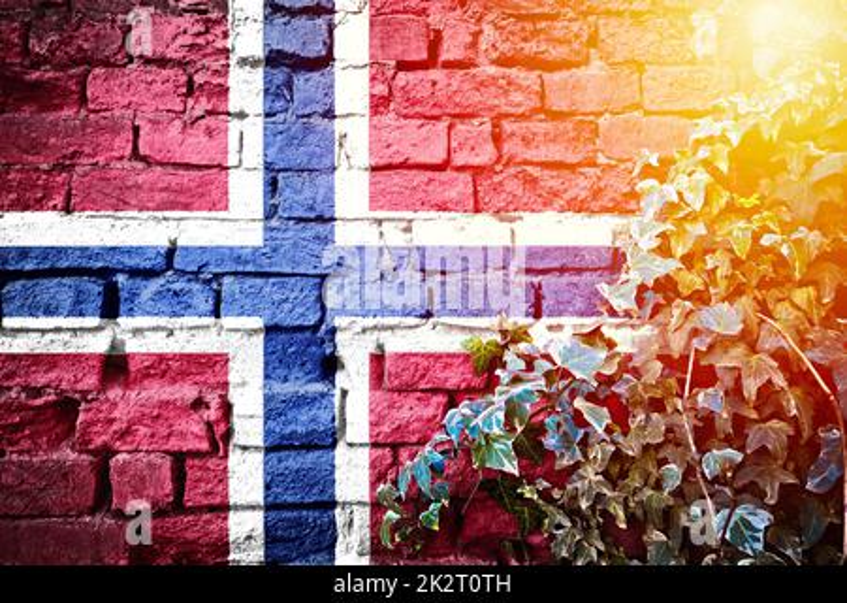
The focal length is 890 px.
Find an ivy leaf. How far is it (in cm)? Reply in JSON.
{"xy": [827, 462], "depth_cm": 134.8}
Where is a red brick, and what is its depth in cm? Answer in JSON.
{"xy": [149, 191], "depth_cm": 144.2}
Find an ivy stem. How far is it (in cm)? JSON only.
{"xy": [691, 436], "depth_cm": 134.6}
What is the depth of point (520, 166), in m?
1.46
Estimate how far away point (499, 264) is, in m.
1.46
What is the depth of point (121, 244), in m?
1.44
